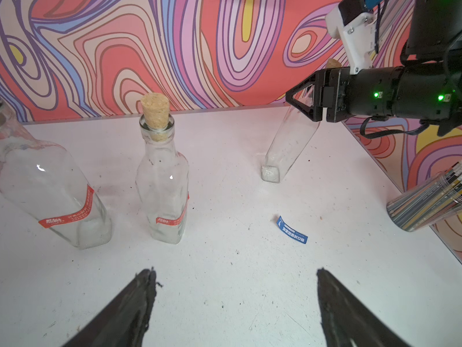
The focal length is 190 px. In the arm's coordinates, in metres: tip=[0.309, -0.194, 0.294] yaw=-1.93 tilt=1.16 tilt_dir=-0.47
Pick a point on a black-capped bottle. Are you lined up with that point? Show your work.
Black-capped bottle: pixel (44, 186)
Going straight down, the gripper lands at: (190, 319)
Offset right in the picture ≈ -0.174 m
Offset up in the picture ≈ 0.093 m
Picture right, in the arm's axes = (cos(yaw), sin(yaw)) = (cos(-1.93), sin(-1.93)) = (-0.352, -0.936)
Picture up, in the arm's axes = (-sin(yaw), cos(yaw)) = (0.936, -0.352)
Move = offset right × picture right + offset up × picture up = -0.174 × (-0.352, -0.936) + 0.093 × (0.936, -0.352) = (0.148, 0.130) m
Target = tip + move = (0.309, -0.194) + (0.148, 0.130) = (0.457, -0.064) m
Distance to move = √(0.148² + 0.130²) = 0.197 m
Lined up (within 0.02 m)? 0.197 ≥ 0.02, so no
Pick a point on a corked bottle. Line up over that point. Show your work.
Corked bottle: pixel (162, 180)
Going straight down, the gripper lands at: (190, 319)
Offset right in the picture ≈ -0.058 m
Offset up in the picture ≈ 0.106 m
Picture right, in the arm's axes = (cos(yaw), sin(yaw)) = (cos(-1.93), sin(-1.93)) = (-0.352, -0.936)
Picture up, in the arm's axes = (-sin(yaw), cos(yaw)) = (0.936, -0.352)
Move = offset right × picture right + offset up × picture up = -0.058 × (-0.352, -0.936) + 0.106 × (0.936, -0.352) = (0.120, 0.017) m
Target = tip + move = (0.309, -0.194) + (0.120, 0.017) = (0.429, -0.177) m
Distance to move = √(0.120² + 0.017²) = 0.121 m
Lined up before the move (within 0.02 m)? 0.121 ≥ 0.02, so no
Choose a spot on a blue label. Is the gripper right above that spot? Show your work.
Blue label: pixel (292, 233)
Going straight down, the gripper lands at: (190, 319)
Offset right in the picture ≈ 0.202 m
Offset up in the picture ≈ 0.147 m
Picture right, in the arm's axes = (cos(yaw), sin(yaw)) = (cos(-1.93), sin(-1.93)) = (-0.352, -0.936)
Picture up, in the arm's axes = (-sin(yaw), cos(yaw)) = (0.936, -0.352)
Move = offset right × picture right + offset up × picture up = 0.202 × (-0.352, -0.936) + 0.147 × (0.936, -0.352) = (0.066, -0.241) m
Target = tip + move = (0.309, -0.194) + (0.066, -0.241) = (0.375, -0.435) m
Distance to move = √(0.066² + (-0.241)²) = 0.250 m
Lined up (within 0.02 m)? 0.250 ≥ 0.02, so no
